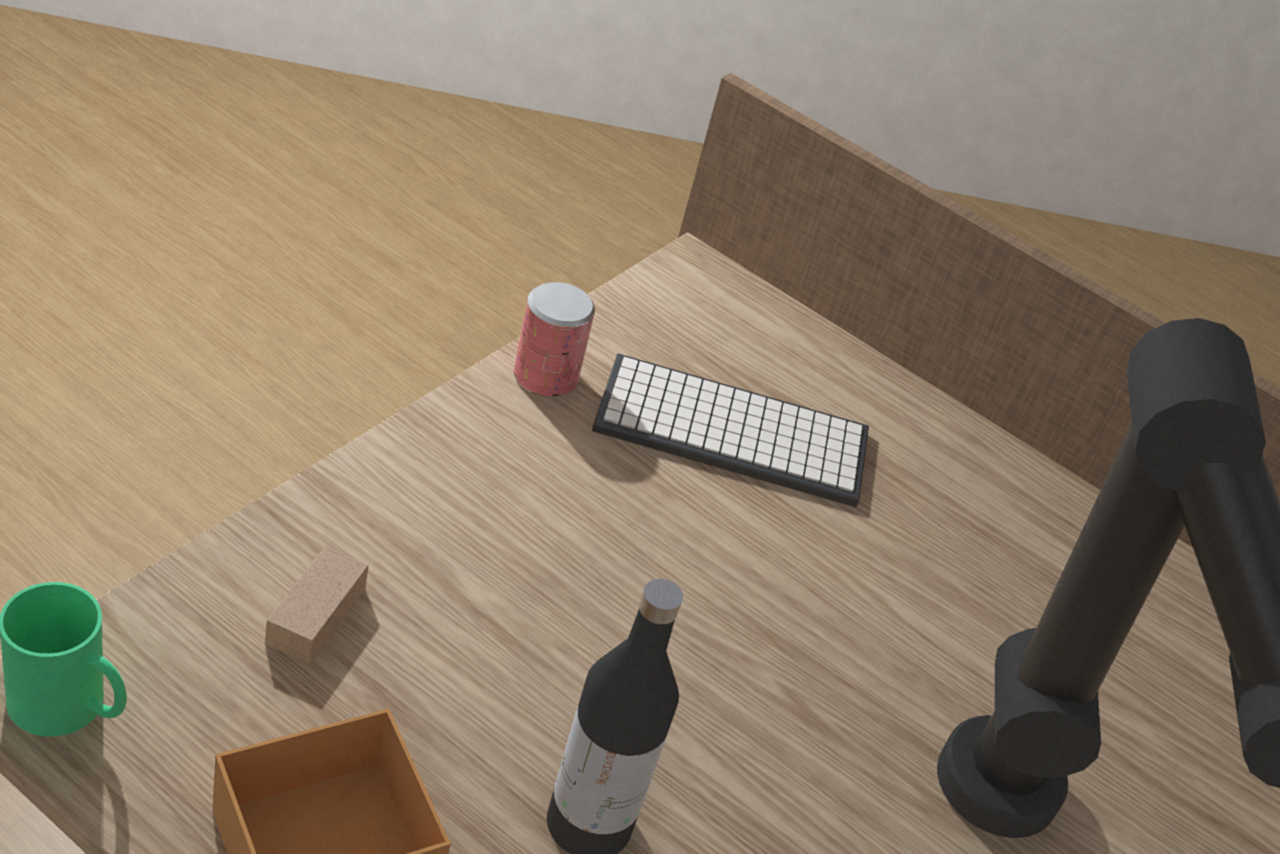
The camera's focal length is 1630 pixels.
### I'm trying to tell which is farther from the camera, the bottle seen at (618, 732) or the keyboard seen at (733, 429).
The keyboard.

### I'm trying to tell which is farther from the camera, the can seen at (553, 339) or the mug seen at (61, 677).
The can.

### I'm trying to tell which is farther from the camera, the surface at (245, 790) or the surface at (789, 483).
The surface at (789, 483).

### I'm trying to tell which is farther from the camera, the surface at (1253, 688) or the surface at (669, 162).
The surface at (669, 162).

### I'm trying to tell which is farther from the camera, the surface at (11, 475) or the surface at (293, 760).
The surface at (11, 475).

